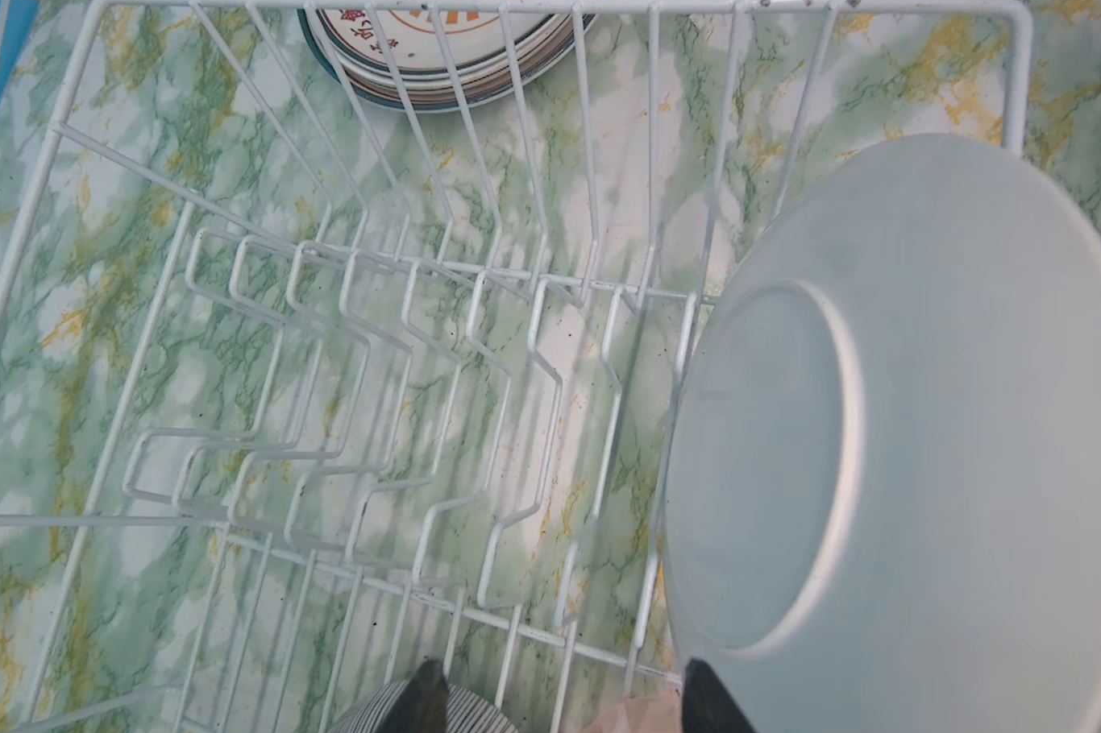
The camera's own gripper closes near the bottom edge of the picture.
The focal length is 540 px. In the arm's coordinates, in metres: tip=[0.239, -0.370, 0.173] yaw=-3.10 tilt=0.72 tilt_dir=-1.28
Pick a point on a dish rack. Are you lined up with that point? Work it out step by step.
Dish rack: at (405, 300)
Going straight down, the gripper lands at: (630, 579)
Error right in the image ≈ -0.115 m
Error up in the image ≈ 0.133 m
Image right, in the arm's axes = (cos(yaw), sin(yaw)) = (cos(-3.10), sin(-3.10)) = (-0.999, -0.042)
Image up, in the arm's axes = (-sin(yaw), cos(yaw)) = (0.042, -0.999)
Move = error right × image right + error up × image up = -0.115 × (-0.999, -0.042) + 0.133 × (0.042, -0.999) = (0.120, -0.128) m
Goal = tip + move = (0.239, -0.370) + (0.120, -0.128) = (0.359, -0.498) m
Distance to move = √(0.120² + (-0.128)²) = 0.175 m
Lined up (within 0.02 m)? 0.175 ≥ 0.02, so no
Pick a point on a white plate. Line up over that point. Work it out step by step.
White plate: at (909, 495)
Going straight down, the gripper lands at: (630, 579)
Error right in the image ≈ 0.066 m
Error up in the image ≈ 0.031 m
Image right, in the arm's axes = (cos(yaw), sin(yaw)) = (cos(-3.10), sin(-3.10)) = (-0.999, -0.042)
Image up, in the arm's axes = (-sin(yaw), cos(yaw)) = (0.042, -0.999)
Move = error right × image right + error up × image up = 0.066 × (-0.999, -0.042) + 0.031 × (0.042, -0.999) = (-0.065, -0.034) m
Goal = tip + move = (0.239, -0.370) + (-0.065, -0.034) = (0.174, -0.404) m
Distance to move = √((-0.065)² + (-0.034)²) = 0.073 m
Lined up to begin with (within 0.02 m)? 0.073 ≥ 0.02, so no
